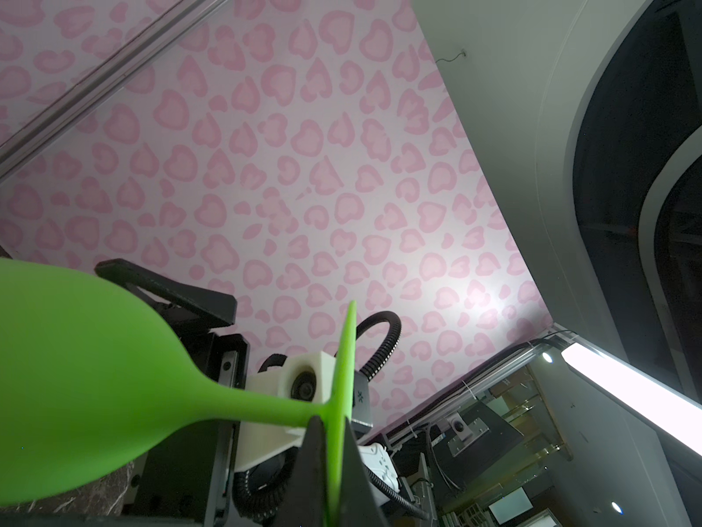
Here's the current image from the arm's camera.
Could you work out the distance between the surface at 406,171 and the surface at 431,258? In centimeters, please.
Somewhere around 21.1 centimeters.
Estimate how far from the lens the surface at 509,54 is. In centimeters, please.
About 189.6 centimeters.
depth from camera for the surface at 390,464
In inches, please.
I'd estimate 18.3 inches.
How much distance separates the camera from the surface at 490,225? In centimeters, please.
Approximately 77.0 centimeters.
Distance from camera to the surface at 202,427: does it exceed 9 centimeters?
yes
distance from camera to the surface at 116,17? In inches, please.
That's 17.8 inches.
